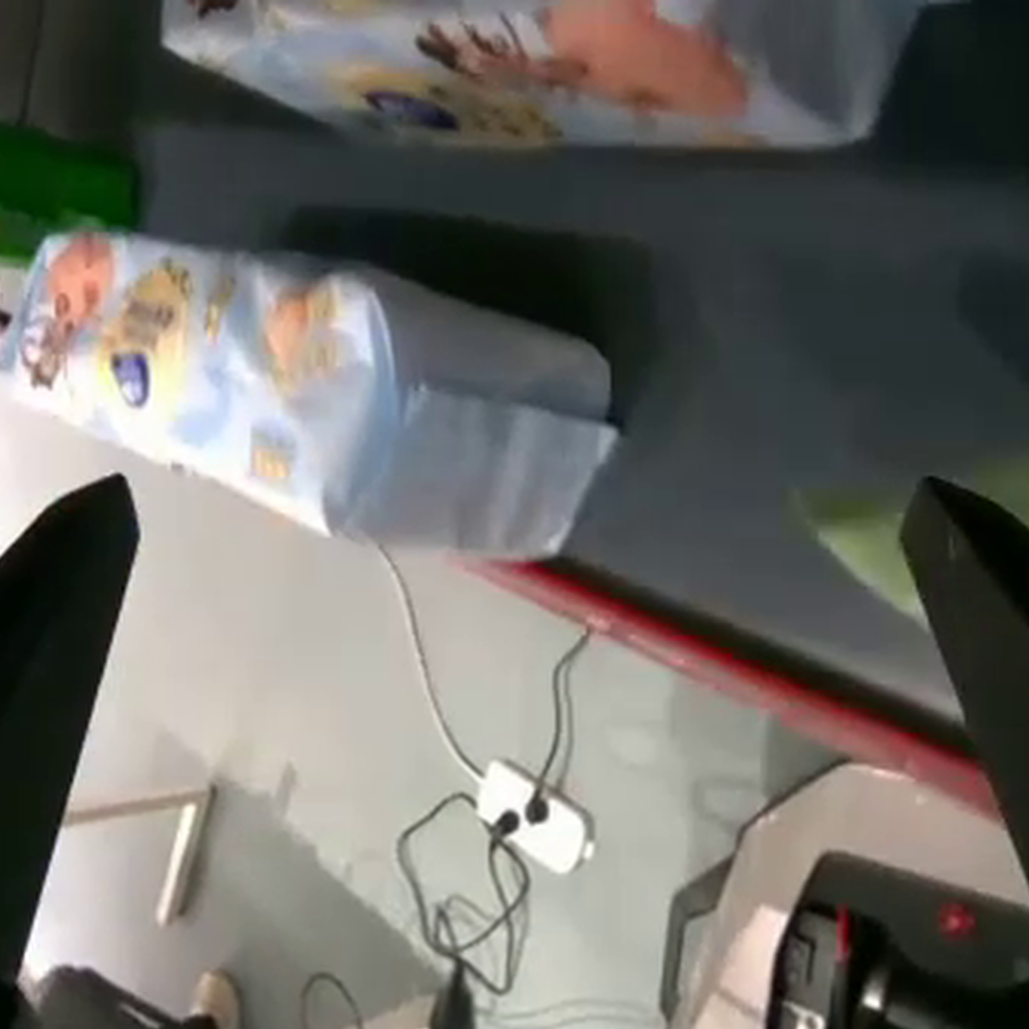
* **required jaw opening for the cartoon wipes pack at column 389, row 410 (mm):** 69
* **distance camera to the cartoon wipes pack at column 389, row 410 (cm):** 26
